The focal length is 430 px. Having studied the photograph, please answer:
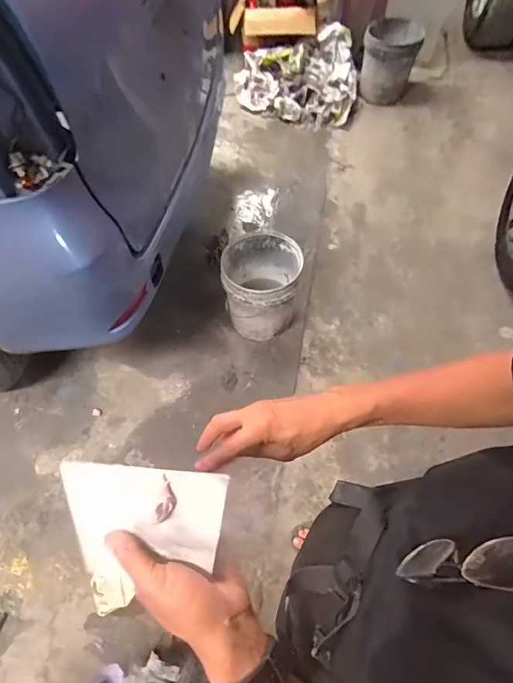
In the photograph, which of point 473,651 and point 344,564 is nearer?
point 473,651

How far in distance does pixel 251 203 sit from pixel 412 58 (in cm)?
110.5

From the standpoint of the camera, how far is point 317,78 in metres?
2.502

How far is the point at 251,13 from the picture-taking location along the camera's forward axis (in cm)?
240.0

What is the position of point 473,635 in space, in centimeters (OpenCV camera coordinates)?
(11.9, 16.3, 22.5)

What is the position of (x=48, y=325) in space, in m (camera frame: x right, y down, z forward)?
(-0.599, -0.038, 1.196)

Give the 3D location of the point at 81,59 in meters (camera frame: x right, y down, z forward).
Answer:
(-0.433, -0.674, 1.103)

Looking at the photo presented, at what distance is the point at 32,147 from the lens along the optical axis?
2.968ft

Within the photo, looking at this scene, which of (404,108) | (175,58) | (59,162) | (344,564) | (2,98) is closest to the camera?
(344,564)

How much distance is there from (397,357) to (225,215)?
1.071 metres

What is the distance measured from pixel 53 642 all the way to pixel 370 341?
1.577 meters

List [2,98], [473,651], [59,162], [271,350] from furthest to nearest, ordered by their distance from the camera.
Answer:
[271,350] → [59,162] → [2,98] → [473,651]

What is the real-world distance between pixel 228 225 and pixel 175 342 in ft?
2.194

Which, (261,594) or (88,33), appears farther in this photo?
(261,594)

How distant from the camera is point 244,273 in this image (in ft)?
6.046

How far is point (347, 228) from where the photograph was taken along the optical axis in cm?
222.0

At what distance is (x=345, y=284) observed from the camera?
6.601ft

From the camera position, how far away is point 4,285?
3.501 ft

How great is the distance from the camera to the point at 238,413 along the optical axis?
47.7 cm

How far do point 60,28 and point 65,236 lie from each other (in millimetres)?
478

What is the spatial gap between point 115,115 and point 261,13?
163.3cm

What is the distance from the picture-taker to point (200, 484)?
1.078 feet

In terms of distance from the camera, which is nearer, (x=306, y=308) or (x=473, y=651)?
(x=473, y=651)
